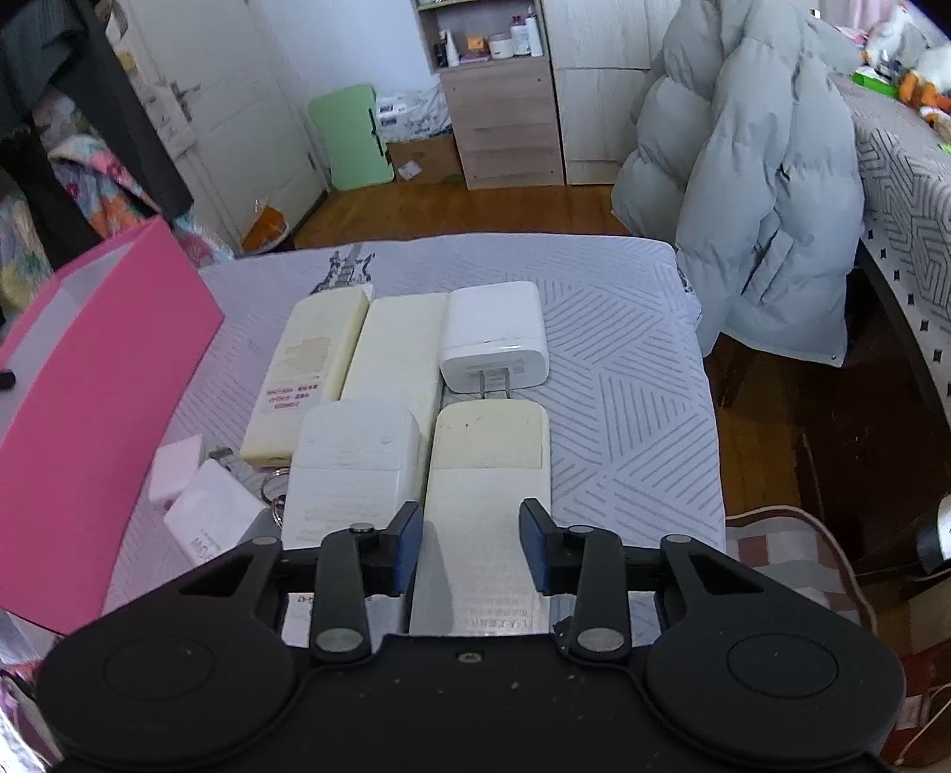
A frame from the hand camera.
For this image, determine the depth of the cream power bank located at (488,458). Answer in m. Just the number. 0.189
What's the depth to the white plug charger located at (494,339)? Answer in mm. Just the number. 217
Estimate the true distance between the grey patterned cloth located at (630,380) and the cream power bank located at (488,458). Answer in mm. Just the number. 91
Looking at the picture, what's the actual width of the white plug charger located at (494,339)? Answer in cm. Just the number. 5.3
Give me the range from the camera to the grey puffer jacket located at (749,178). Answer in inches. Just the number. 17.2
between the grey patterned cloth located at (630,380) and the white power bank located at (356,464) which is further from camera grey patterned cloth
